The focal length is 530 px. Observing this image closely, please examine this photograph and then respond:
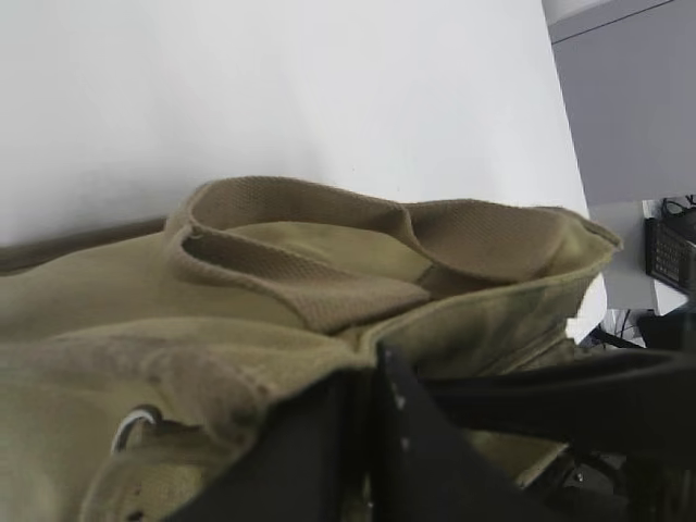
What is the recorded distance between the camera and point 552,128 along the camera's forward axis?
1.858 ft

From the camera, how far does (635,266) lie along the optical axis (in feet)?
4.02

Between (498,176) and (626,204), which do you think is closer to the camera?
(498,176)

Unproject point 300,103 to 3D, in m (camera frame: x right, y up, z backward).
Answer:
(-0.029, 0.083, -0.313)

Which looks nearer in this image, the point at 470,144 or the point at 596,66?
the point at 470,144

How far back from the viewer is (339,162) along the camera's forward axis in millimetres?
334

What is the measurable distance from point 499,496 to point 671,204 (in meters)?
1.31

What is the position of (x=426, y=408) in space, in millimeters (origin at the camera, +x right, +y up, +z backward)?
(12, -25, -82)

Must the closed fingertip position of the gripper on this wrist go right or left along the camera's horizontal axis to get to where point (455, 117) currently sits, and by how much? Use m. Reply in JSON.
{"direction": "right", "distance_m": 0.082}

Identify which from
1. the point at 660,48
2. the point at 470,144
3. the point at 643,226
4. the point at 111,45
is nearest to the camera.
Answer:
the point at 111,45

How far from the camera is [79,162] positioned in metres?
0.23

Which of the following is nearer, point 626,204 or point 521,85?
point 521,85

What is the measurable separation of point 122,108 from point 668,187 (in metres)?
1.07

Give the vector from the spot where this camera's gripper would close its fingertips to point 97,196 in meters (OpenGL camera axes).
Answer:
(-0.114, 0.054, -0.117)

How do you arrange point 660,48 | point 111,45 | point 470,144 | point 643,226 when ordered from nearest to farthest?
point 111,45 < point 470,144 < point 660,48 < point 643,226

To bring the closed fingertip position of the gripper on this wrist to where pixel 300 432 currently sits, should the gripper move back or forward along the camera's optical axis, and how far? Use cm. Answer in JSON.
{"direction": "back", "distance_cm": 3.9}

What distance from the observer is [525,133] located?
52.5cm

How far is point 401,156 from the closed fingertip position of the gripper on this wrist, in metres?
0.28

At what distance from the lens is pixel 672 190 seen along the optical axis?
1038mm

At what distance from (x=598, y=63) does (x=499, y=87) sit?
643 millimetres

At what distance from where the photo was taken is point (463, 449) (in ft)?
0.26

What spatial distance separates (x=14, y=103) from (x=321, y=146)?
0.16 meters

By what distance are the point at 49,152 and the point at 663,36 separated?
3.301 ft

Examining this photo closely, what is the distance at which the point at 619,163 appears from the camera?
1.07 metres

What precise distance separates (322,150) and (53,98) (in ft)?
0.48

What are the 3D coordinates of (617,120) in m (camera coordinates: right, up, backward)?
(0.512, 0.242, -1.035)

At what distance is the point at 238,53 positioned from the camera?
0.935 ft
